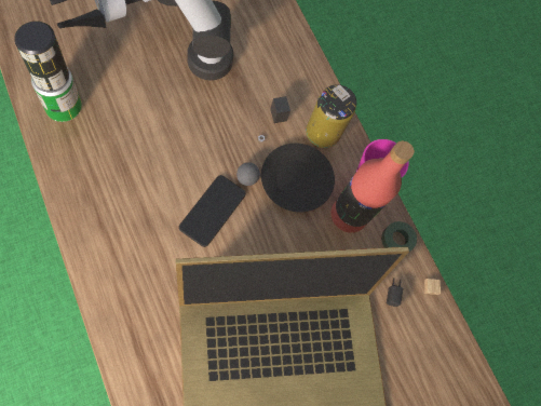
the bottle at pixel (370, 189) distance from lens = 93.2 cm
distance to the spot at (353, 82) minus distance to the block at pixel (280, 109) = 85.1 cm
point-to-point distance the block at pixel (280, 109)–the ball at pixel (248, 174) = 15.7 cm
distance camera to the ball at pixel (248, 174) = 108.2 cm
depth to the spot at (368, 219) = 104.6 cm
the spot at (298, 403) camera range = 98.4 cm
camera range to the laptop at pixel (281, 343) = 101.4 cm
